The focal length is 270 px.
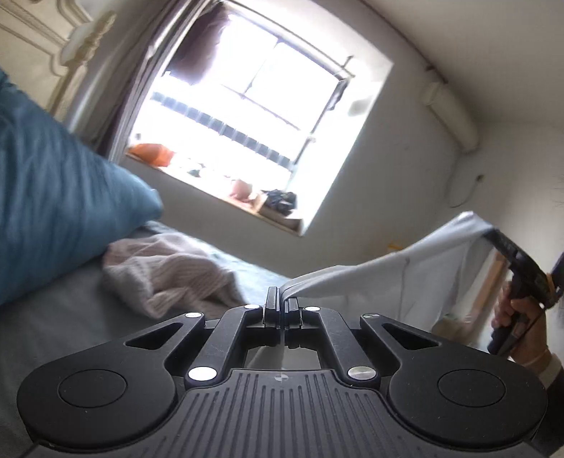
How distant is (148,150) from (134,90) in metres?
0.47

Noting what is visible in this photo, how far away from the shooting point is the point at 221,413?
46mm

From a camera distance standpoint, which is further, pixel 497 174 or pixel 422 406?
pixel 497 174

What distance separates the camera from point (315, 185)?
214.3 cm

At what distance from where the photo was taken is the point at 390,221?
7.085 ft

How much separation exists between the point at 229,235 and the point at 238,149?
3.196 ft

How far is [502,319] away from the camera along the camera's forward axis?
0.27 meters

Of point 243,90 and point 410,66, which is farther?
point 243,90

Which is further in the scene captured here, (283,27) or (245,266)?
(283,27)

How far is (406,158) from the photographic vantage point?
2072 millimetres

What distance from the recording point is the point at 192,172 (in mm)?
2237

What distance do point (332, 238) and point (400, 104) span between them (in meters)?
1.28

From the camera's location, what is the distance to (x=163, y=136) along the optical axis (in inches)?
83.93

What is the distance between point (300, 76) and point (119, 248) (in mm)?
2426

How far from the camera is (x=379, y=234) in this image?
2.15 metres

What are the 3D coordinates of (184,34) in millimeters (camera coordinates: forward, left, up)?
(1311, 621, 1249)

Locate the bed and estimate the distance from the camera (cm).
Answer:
(58, 320), 31.8 cm

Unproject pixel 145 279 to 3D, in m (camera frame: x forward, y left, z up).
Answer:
(0.484, 0.272, -0.099)
